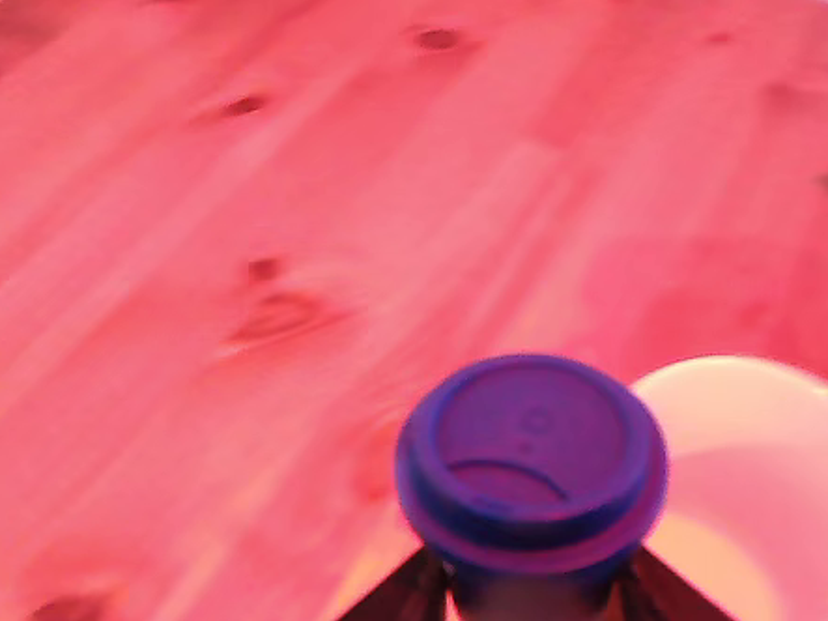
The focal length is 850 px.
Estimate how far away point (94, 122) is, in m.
0.389
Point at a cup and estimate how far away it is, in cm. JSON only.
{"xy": [531, 462], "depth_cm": 9.7}
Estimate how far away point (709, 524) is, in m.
0.282
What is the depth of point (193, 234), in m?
0.353
